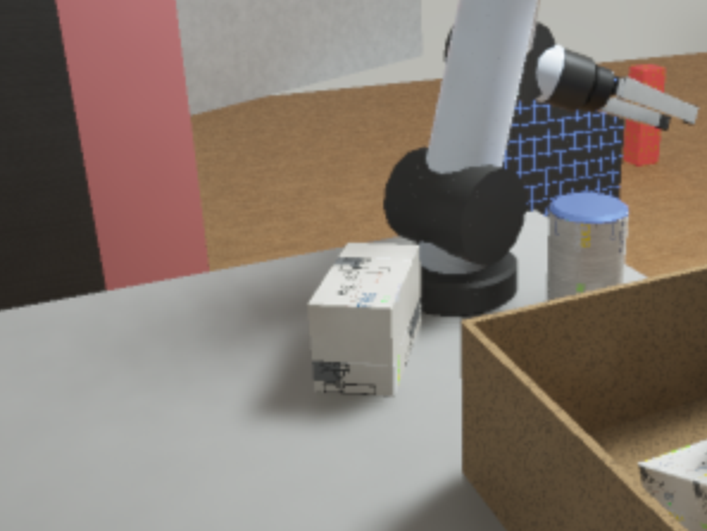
What distance is point [474, 184] from the camera at, in m? Roughly is fine. Answer in JSON.
Answer: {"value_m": 0.78}
Could you estimate how far the can near [584, 244] is from the camera, in m? Roughly is fine. Answer in JSON.
Answer: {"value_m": 0.76}
Estimate the distance from the camera to point [470, 405]. Measure in m. Roughly is fine. Answer in JSON.
Answer: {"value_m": 0.58}
camera distance: point [639, 451] less than point [555, 475]? Answer in JSON.
Answer: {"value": false}
